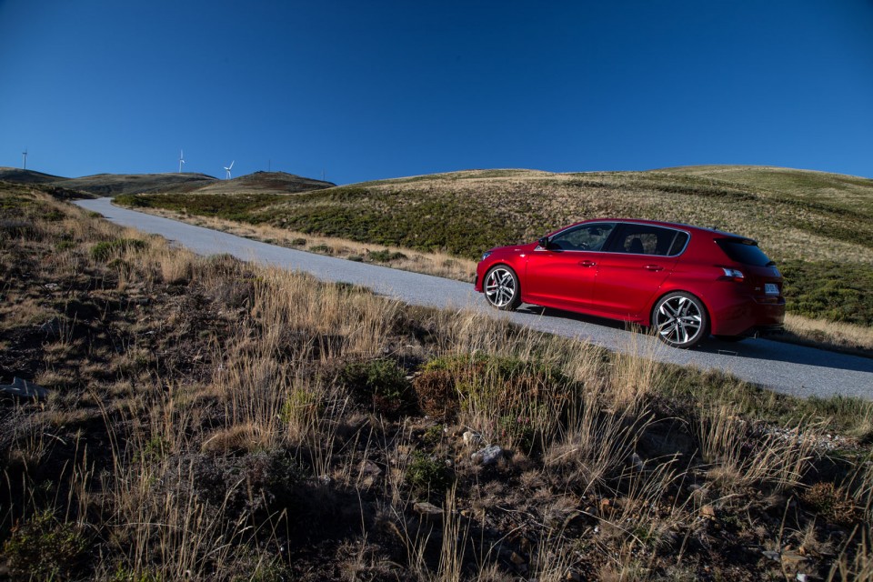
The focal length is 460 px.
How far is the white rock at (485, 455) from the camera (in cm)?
322.1
